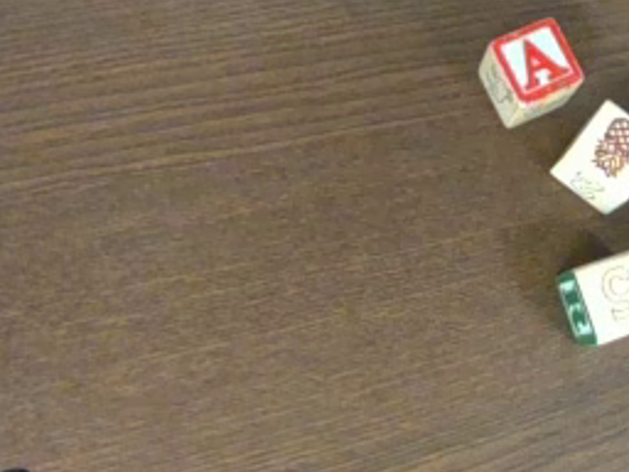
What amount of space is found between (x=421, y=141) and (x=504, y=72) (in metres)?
0.047

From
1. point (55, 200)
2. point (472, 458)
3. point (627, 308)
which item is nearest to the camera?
point (627, 308)

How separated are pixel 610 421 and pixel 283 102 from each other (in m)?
0.189

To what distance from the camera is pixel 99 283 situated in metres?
0.331

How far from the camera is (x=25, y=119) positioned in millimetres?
345

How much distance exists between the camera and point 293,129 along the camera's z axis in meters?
0.340

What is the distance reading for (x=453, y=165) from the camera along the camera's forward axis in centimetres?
33.4

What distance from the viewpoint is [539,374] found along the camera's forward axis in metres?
0.315

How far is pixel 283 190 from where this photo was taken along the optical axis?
33.5 centimetres

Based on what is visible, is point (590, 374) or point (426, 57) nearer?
point (590, 374)

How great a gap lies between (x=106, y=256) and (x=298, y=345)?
0.083 m

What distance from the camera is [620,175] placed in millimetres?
299

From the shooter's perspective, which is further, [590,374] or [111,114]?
[111,114]

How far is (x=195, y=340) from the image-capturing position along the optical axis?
325mm

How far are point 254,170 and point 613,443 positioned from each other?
7.25 inches

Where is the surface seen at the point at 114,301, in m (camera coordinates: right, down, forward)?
(-0.076, 0.025, 0.329)

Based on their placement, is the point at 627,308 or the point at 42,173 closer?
the point at 627,308

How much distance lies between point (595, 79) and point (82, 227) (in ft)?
0.738

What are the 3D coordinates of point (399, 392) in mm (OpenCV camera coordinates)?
(34, 62, 317)

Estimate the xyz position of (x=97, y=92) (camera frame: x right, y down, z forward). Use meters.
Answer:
(-0.088, -0.059, 0.346)

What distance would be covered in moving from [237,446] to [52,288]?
95mm

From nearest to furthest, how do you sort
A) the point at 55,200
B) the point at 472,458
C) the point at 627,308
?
the point at 627,308, the point at 472,458, the point at 55,200

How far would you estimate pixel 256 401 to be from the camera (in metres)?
0.319
